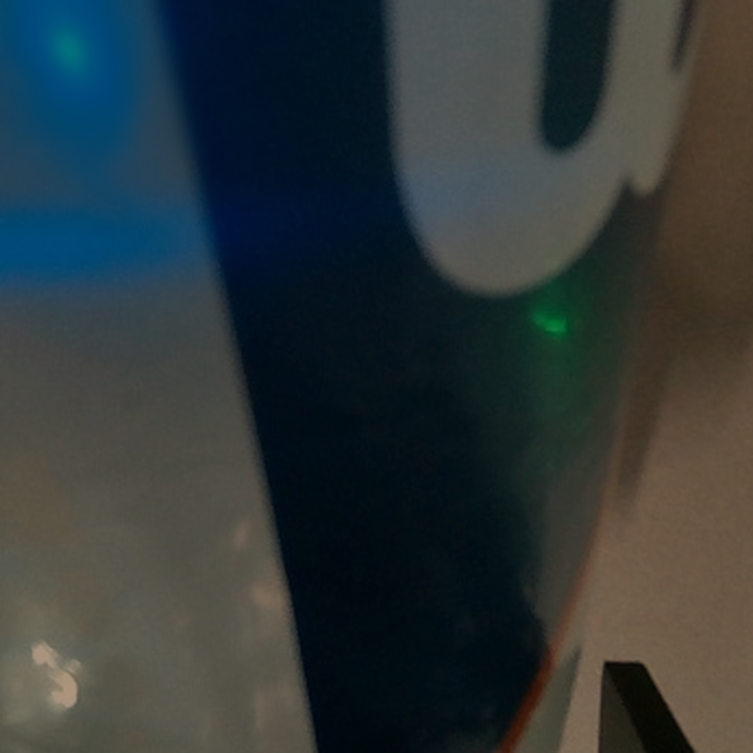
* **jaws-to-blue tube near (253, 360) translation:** left: 1.0 cm / up: 7.1 cm / back: 4.7 cm
